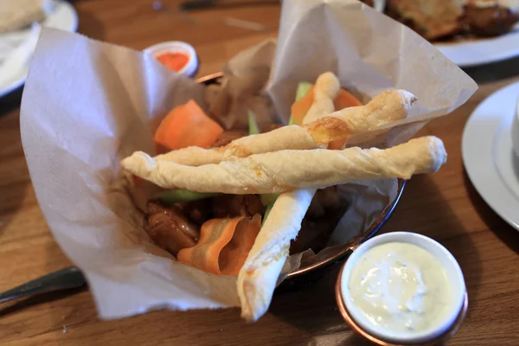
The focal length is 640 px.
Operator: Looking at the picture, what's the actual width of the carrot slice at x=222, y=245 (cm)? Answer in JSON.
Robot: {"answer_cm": 3.5}
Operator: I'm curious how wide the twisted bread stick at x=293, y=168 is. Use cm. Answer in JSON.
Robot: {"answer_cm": 2.0}
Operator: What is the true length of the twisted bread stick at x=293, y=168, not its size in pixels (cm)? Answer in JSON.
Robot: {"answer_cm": 17.6}
